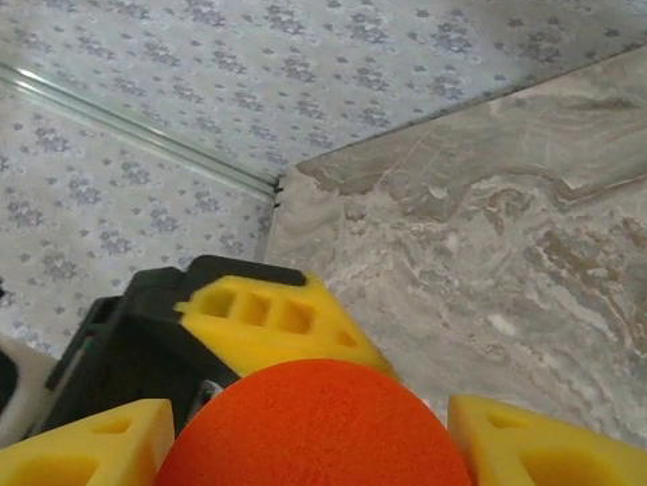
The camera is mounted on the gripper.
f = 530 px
> please estimate depth for point 357,263
Answer in centimetres. Just the number.
68.5
> camera to point 498,81 distance pls
Answer in centimetres. Just the number.
58.1
> Guess how far point 478,7 is from the lens. Answer in centimetres. Just the number.
48.2
> hey which is further back, point 505,289 or point 342,294
point 342,294
> When you look at this picture and think about how far things are from the camera, which would you say is nearer, point 326,16 or point 294,414?
point 294,414
